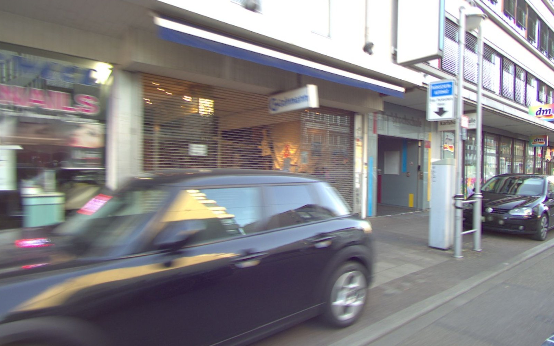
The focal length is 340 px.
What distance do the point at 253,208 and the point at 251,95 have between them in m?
4.58

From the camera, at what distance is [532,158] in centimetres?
2040

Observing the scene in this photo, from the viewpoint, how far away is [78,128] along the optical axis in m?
5.35

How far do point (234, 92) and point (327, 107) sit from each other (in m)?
2.67

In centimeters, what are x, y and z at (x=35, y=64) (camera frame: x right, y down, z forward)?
(-347, -151, 496)

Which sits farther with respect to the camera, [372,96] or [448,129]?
[448,129]

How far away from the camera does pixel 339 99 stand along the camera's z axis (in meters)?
8.10

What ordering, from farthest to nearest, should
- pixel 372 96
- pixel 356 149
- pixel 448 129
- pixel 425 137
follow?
pixel 448 129 → pixel 425 137 → pixel 356 149 → pixel 372 96

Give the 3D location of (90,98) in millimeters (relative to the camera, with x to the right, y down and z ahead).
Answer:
(-2924, -1136, 5407)

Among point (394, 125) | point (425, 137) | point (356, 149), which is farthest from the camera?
point (425, 137)

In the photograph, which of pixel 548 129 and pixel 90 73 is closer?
pixel 90 73

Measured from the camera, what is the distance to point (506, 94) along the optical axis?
53.8 feet

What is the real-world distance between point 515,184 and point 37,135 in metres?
11.2

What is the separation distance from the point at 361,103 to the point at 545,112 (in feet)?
48.8

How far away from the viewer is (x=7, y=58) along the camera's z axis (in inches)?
188

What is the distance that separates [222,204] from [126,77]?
141 inches

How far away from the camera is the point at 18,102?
4.84m

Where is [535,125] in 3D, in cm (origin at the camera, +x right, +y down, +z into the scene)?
(1230, -216, 1596)

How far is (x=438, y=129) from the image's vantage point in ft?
40.7

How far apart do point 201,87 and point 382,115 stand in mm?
5930

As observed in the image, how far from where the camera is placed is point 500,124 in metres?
15.9

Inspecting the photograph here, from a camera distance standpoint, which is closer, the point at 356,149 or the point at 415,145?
the point at 356,149

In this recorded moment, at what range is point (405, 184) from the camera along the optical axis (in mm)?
12482
